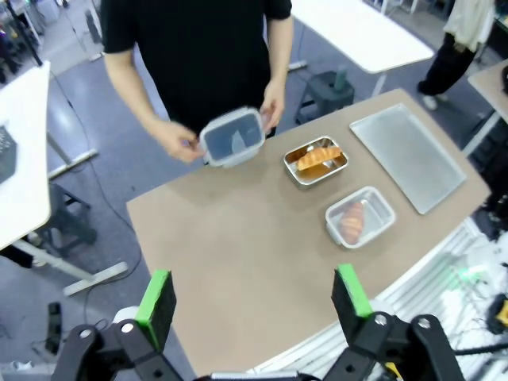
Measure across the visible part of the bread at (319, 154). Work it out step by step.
Actual span ≈ 14.1 cm
Edges: (297, 164), (338, 147)
Span in pixels = √((338 - 297)² + (164 - 147)²) = 44 px
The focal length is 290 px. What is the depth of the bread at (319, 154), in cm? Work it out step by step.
Distance from the camera = focal length × actual span / span in pixels = 290 × 14.1 / 44 = 92.9 cm
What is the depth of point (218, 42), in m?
0.670
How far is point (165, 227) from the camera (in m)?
0.811
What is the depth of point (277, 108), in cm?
80.4
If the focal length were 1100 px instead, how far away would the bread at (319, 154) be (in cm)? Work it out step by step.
Distance from the camera = focal length × actual span / span in pixels = 1100 × 14.1 / 44 = 352.5 cm
